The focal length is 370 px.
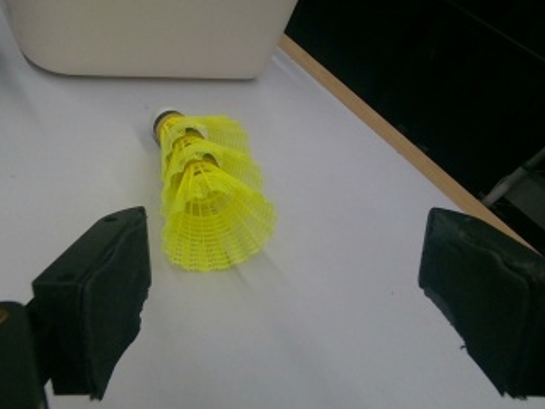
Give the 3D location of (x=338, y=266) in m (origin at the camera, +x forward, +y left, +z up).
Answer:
(0.269, -0.047, -0.045)

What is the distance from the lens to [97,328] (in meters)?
0.066

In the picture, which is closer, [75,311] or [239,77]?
[75,311]

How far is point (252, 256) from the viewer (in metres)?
0.243

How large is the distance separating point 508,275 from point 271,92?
0.371m

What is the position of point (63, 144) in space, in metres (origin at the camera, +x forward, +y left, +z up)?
(0.242, 0.141, 0.041)

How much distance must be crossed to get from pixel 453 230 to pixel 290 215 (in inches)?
7.96

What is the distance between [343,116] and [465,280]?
383 mm

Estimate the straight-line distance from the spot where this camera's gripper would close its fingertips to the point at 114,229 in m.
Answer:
0.050

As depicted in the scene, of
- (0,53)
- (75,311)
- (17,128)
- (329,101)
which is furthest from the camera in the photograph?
(329,101)

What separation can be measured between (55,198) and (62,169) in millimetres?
25

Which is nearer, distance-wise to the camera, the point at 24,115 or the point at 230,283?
the point at 230,283

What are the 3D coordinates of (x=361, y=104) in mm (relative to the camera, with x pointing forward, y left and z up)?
(537, -128, 143)

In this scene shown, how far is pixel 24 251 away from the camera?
7.22 inches

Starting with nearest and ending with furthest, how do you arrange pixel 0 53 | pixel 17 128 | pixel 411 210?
pixel 17 128 < pixel 0 53 < pixel 411 210

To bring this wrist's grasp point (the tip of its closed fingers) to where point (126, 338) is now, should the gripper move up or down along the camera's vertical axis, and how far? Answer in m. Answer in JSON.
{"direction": "down", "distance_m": 0.021}

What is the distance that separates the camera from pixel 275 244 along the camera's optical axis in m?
0.259

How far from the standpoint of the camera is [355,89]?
1.564m

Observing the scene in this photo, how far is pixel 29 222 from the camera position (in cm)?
19.5

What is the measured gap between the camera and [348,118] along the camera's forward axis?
0.446 meters

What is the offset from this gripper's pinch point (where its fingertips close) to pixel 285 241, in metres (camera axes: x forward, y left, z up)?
(0.152, -0.006, -0.018)

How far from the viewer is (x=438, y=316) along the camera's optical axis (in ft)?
0.902

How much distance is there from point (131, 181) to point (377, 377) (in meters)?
0.197

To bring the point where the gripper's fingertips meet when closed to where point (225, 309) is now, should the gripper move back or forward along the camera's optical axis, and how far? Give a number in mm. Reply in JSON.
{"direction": "forward", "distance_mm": 96}

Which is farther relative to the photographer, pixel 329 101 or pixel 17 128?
pixel 329 101

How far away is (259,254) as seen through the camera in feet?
0.809

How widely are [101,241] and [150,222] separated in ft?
0.519
